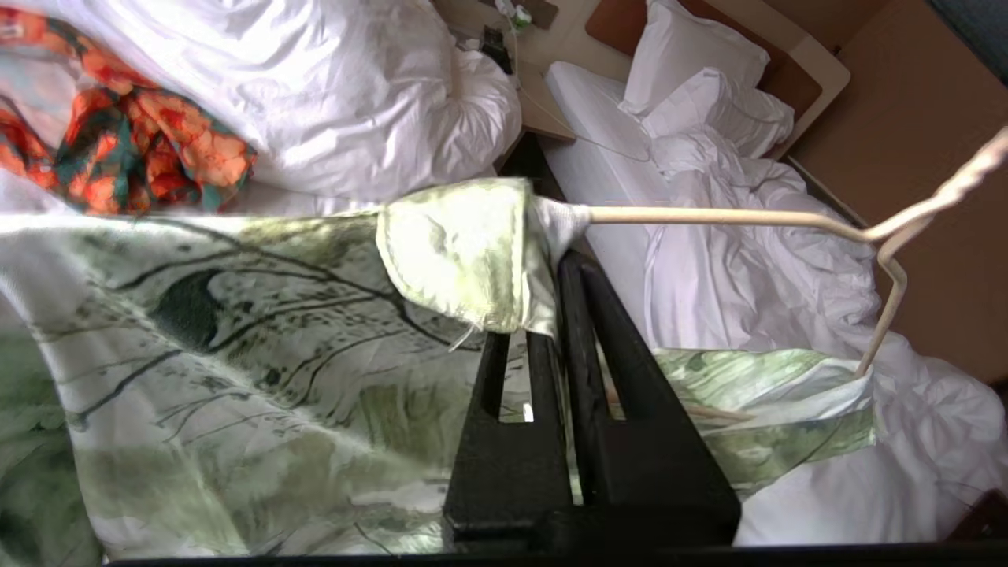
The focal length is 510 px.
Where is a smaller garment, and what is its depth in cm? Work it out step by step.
Pixel: (142, 149)
Edges: (59, 195), (137, 71)
Size in the image = sqrt((137 - 59)**2 + (195 - 71)**2) = 146 px
Actual size ~ 22.4 cm
Distance = focal length * actual size / size in the image = 510 * 22.4 / 146 = 78.2 cm
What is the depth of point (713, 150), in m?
1.71
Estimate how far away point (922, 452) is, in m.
1.33
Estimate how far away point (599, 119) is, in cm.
188.6
